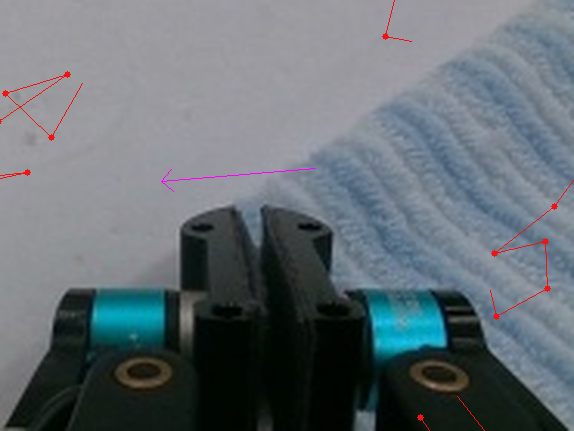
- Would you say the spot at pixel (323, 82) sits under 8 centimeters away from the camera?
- no
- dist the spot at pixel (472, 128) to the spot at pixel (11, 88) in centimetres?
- 9.7 centimeters
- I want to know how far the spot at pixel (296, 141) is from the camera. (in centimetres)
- 13.9 centimeters
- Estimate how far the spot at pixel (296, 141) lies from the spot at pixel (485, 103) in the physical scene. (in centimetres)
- 4.3 centimeters
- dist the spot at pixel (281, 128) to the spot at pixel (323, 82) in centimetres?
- 1.8 centimeters
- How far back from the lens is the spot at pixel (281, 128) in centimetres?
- 14.0 centimeters
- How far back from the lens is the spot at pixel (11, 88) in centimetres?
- 13.4 centimeters
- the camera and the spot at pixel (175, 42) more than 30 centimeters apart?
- no
